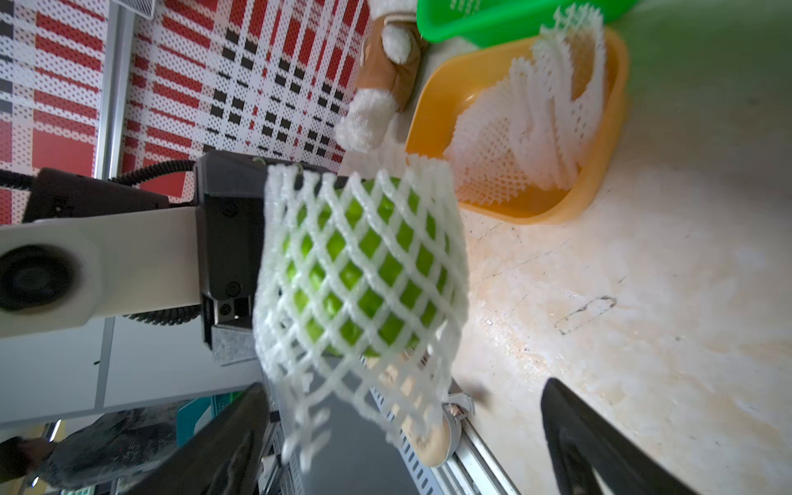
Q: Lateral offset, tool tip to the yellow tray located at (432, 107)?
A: 1.7 inches right.
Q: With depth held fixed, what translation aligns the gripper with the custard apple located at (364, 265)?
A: Correction is 0.4 inches left and 1.9 inches up.
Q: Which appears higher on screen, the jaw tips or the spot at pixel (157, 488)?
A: In the image, the jaw tips appear higher than the spot at pixel (157, 488).
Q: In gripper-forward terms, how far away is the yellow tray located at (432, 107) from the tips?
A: Roughly 14.7 inches ahead of the tips.
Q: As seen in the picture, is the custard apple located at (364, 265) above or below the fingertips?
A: In the picture, the custard apple located at (364, 265) is above the fingertips.
